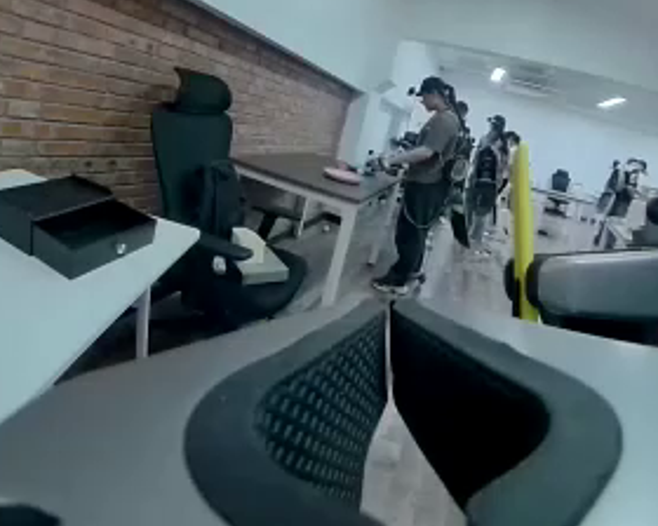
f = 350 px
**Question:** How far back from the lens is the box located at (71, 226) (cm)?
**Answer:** About 66.5 centimeters.

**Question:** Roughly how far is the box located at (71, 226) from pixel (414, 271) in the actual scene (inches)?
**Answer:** About 87.8 inches, straight-line.

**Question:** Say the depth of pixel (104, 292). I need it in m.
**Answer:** Looks like 0.564 meters.

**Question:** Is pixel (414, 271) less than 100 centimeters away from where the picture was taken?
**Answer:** no

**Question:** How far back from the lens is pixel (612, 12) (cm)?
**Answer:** 207.5 centimeters, roughly.

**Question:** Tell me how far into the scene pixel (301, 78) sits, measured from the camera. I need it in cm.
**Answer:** Roughly 223.1 centimeters from the viewpoint.

